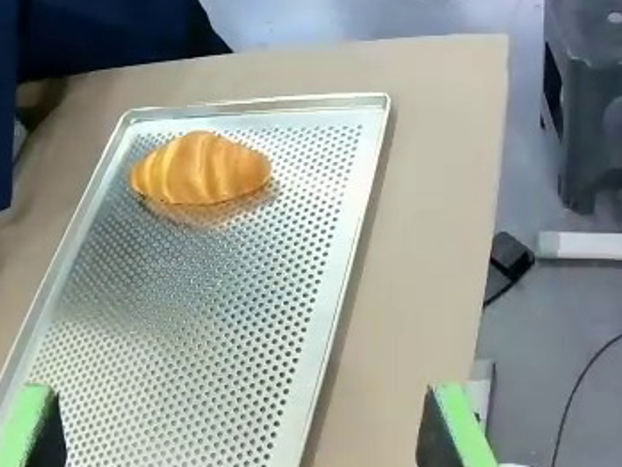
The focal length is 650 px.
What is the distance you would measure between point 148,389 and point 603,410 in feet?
3.30

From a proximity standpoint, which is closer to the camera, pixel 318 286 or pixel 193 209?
pixel 318 286

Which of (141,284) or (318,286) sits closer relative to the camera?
(318,286)

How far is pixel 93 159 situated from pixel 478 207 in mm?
418

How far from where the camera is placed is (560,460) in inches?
45.39

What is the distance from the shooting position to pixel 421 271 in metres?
0.47

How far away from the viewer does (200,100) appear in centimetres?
66.5

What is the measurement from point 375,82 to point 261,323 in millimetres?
250

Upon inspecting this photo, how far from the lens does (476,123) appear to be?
1.727 feet

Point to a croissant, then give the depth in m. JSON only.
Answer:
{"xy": [195, 168], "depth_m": 0.550}

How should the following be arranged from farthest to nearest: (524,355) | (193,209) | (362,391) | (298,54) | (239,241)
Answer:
(524,355) > (298,54) > (193,209) > (239,241) > (362,391)

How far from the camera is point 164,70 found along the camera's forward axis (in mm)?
715

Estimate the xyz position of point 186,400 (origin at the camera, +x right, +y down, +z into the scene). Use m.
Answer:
(-0.094, 0.129, 0.480)

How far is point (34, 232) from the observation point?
648 mm

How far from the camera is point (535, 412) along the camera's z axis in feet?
4.00

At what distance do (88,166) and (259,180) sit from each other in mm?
236

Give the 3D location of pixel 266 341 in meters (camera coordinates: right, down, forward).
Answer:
(-0.033, 0.082, 0.485)

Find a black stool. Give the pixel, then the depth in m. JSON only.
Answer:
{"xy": [610, 86], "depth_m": 1.116}

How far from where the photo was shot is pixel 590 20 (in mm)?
1140
